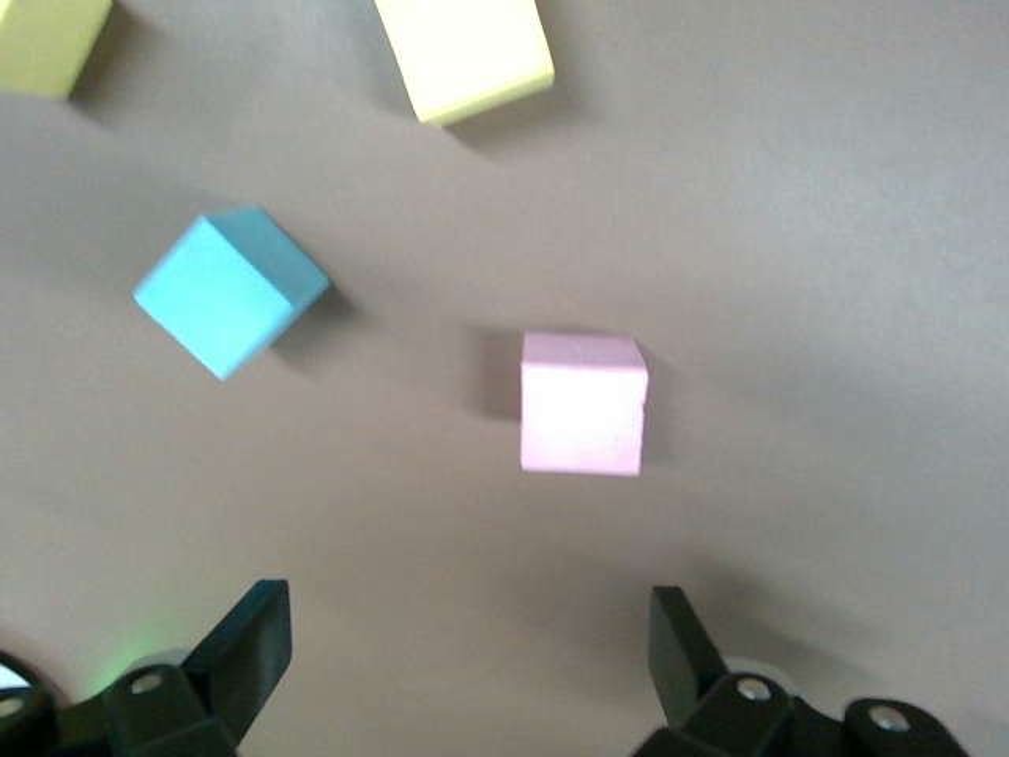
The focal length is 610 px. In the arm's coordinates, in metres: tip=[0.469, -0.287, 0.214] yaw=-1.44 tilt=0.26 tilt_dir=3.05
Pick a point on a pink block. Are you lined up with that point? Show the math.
Pink block: pixel (584, 382)
Spot straight below the gripper: (512, 366)
Gap right in the picture ≈ 0.040 m
Gap up in the picture ≈ 0.010 m, ignoring height (the point only appears below the landing spot because of the viewpoint)
Picture right, in the arm's axes = (cos(yaw), sin(yaw)) = (cos(-1.44), sin(-1.44)) = (0.130, -0.991)
Picture up, in the arm's axes = (-sin(yaw), cos(yaw)) = (0.991, 0.130)
Move = gap right * picture right + gap up * picture up = 0.040 * (0.130, -0.991) + 0.010 * (0.991, 0.130) = (0.015, -0.038) m
New position = tip + move = (0.469, -0.287) + (0.015, -0.038) = (0.484, -0.325) m
Distance to move = sqrt(0.015^2 + (-0.038)^2) = 0.041 m
Lined up (within 0.02 m)? 0.041 >= 0.02, so no
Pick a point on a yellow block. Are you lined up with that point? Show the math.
Yellow block: pixel (470, 55)
Spot straight below the gripper: (512, 366)
Gap right in the picture ≈ -0.013 m
Gap up in the picture ≈ 0.160 m
Picture right, in the arm's axes = (cos(yaw), sin(yaw)) = (cos(-1.44), sin(-1.44)) = (0.130, -0.991)
Picture up, in the arm's axes = (-sin(yaw), cos(yaw)) = (0.991, 0.130)
Move = gap right * picture right + gap up * picture up = -0.013 * (0.130, -0.991) + 0.160 * (0.991, 0.130) = (0.157, 0.034) m
New position = tip + move = (0.469, -0.287) + (0.157, 0.034) = (0.626, -0.253) m
Distance to move = sqrt(0.157^2 + 0.034^2) = 0.161 m
Lined up (within 0.02 m)? 0.161 >= 0.02, so no
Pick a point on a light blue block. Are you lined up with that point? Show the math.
Light blue block: pixel (232, 283)
Spot straight below the gripper: (512, 366)
Gap right in the picture ≈ -0.137 m
Gap up in the picture ≈ 0.062 m
Picture right, in the arm's axes = (cos(yaw), sin(yaw)) = (cos(-1.44), sin(-1.44)) = (0.130, -0.991)
Picture up, in the arm's axes = (-sin(yaw), cos(yaw)) = (0.991, 0.130)
Move = gap right * picture right + gap up * picture up = -0.137 * (0.130, -0.991) + 0.062 * (0.991, 0.130) = (0.044, 0.144) m
New position = tip + move = (0.469, -0.287) + (0.044, 0.144) = (0.513, -0.143) m
Distance to move = sqrt(0.044^2 + 0.144^2) = 0.151 m
Lined up (within 0.02 m)? 0.151 >= 0.02, so no
